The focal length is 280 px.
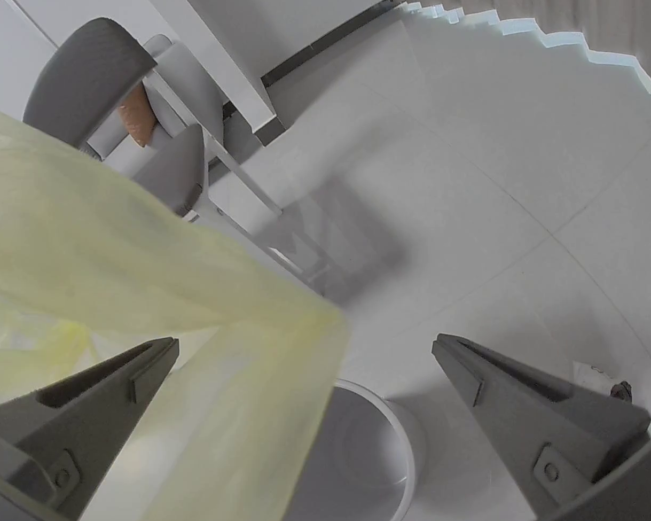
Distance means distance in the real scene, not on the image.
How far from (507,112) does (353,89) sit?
2.330 ft

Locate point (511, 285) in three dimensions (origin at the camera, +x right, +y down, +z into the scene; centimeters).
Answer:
(37.5, 6.3, 51.2)

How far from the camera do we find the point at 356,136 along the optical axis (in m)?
0.944

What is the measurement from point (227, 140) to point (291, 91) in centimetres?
49.0

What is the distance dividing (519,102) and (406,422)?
2.917 feet

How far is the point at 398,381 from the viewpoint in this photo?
543 mm

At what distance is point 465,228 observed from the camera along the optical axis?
0.612 m

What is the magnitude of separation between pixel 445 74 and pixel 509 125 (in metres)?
0.405

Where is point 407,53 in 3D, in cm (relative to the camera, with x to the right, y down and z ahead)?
(41.6, -95.7, 106.1)

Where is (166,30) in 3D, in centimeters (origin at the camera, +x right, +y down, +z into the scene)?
(-95.0, -133.3, 112.5)

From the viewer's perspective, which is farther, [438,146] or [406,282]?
[438,146]

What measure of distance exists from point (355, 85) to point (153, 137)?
0.953m

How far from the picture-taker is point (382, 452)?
479 millimetres

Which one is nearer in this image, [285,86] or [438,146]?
[438,146]

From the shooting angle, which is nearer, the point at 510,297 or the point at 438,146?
the point at 510,297

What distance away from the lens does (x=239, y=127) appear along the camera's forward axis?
4.937 ft

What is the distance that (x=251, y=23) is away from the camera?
1.266m

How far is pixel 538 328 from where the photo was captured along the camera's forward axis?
45.4 cm

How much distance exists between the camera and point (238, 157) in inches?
51.67

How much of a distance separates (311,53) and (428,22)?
79.2cm

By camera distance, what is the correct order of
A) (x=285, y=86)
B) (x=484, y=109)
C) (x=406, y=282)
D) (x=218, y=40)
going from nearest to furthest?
(x=406, y=282) → (x=484, y=109) → (x=218, y=40) → (x=285, y=86)

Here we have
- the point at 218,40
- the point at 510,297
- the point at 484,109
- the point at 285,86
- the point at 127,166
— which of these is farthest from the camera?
the point at 285,86

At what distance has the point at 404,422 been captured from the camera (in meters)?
0.322
